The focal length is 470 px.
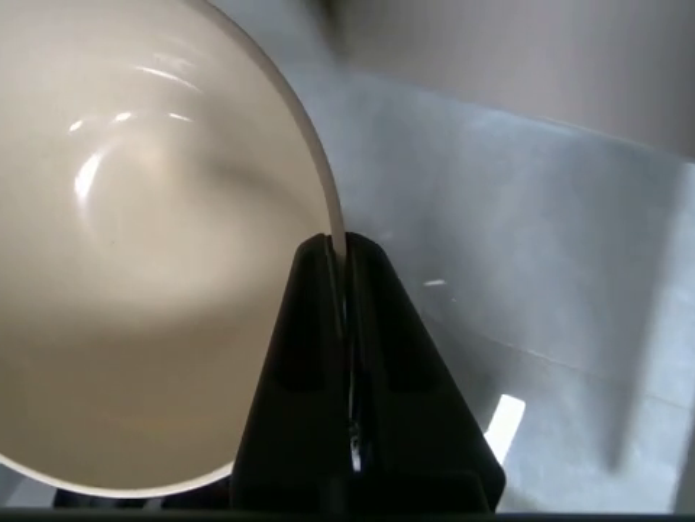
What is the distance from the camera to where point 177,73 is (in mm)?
158

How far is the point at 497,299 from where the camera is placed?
1.977 ft

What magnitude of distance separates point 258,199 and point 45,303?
3.82 inches

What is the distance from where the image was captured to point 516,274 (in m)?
0.595

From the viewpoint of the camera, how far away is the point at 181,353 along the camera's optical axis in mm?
182

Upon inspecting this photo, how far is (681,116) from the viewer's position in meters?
0.443

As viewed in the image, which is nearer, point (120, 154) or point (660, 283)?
point (120, 154)

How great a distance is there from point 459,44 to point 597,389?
0.431m

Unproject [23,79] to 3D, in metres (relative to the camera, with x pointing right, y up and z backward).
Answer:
(-0.114, 0.064, -0.156)

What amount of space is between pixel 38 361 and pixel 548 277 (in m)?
0.550

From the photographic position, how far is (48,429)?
16.0cm

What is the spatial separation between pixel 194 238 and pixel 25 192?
69 millimetres

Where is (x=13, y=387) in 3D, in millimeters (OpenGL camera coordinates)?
(-123, -47, -164)

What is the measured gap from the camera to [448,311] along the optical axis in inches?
24.20

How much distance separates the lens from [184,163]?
0.592 ft

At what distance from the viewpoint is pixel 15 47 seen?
0.147m

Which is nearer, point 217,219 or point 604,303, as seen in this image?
point 217,219

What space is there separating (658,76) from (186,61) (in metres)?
0.445

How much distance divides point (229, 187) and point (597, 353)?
553mm

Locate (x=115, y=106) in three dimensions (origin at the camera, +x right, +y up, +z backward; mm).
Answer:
(-88, 59, -171)

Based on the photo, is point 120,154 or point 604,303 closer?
point 120,154
